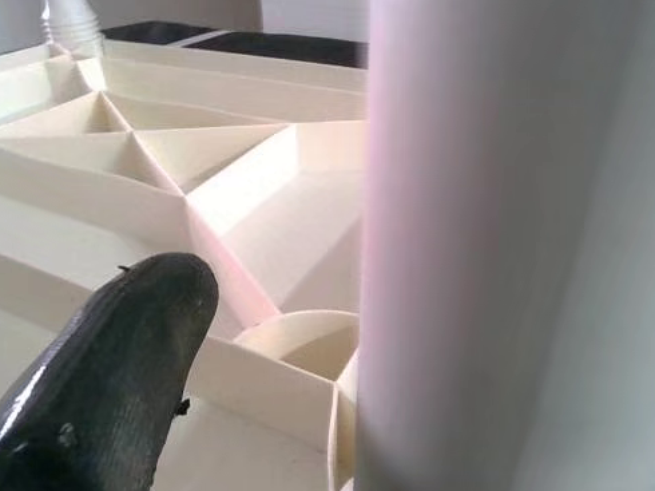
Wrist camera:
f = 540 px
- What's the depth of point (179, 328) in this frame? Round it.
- 8 centimeters
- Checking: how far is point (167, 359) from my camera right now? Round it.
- 8 centimeters
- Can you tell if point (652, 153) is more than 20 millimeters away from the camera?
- yes
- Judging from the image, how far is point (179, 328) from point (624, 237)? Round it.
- 6 centimeters
